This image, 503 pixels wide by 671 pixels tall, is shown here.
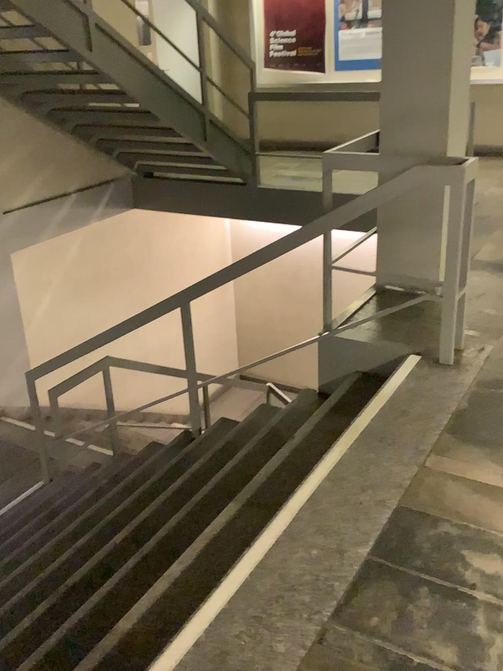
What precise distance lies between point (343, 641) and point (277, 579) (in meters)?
0.28

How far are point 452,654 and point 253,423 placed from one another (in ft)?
6.31

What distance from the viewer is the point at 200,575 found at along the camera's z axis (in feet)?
7.42

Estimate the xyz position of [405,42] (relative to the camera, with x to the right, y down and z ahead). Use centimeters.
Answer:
(78, -147, 348)

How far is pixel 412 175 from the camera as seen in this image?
10.0ft

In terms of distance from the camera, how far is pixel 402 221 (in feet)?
13.0

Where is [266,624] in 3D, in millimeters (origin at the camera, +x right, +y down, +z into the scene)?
(40, 762, 1890)

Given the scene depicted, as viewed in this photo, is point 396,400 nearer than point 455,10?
Yes

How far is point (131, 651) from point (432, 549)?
915 mm

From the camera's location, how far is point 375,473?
2.49m

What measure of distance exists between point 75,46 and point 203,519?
3475mm

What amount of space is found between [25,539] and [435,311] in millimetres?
2466

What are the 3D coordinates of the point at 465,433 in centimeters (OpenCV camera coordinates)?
(81, 37, 269)

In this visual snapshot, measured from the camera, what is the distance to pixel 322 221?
3.38 m

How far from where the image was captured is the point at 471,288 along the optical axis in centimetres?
421

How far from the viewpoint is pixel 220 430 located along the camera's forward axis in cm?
382

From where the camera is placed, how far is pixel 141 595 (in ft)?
7.47

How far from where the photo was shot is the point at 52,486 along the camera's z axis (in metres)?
4.94

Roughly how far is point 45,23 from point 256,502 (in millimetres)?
3450
